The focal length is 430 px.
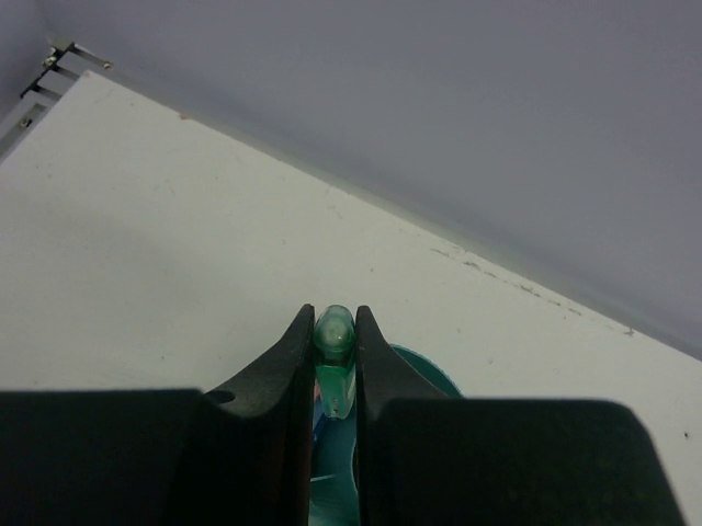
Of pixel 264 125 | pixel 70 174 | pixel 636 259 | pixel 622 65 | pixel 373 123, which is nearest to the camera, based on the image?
pixel 622 65

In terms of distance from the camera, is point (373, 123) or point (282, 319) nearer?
point (282, 319)

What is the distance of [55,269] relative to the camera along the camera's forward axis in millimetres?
311

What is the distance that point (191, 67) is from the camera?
1.289 feet

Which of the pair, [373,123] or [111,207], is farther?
[373,123]

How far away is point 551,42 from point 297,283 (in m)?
0.270

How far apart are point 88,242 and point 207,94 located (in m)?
0.184

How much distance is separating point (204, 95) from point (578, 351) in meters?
0.482

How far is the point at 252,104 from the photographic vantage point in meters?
0.414

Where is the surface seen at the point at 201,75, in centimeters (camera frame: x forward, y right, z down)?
(39.8, -14.7, -17.9)

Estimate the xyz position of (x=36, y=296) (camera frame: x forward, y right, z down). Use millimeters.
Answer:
(299, -227, 21)

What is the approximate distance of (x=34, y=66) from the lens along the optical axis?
0.388 m

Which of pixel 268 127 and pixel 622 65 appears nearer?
pixel 622 65

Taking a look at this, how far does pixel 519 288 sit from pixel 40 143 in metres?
0.480

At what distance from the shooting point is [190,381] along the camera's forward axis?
0.315 metres

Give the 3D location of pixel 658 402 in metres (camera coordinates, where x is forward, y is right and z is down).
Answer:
(0.494, 0.352, 0.160)

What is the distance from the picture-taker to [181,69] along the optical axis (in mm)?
398

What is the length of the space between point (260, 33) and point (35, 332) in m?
0.282

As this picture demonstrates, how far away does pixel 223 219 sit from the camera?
0.378 metres

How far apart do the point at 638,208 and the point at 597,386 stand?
197mm

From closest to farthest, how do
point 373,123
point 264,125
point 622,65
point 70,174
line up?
point 622,65 < point 70,174 < point 373,123 < point 264,125

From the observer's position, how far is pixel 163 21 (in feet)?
1.180

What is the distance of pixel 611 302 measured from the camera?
54.1 cm
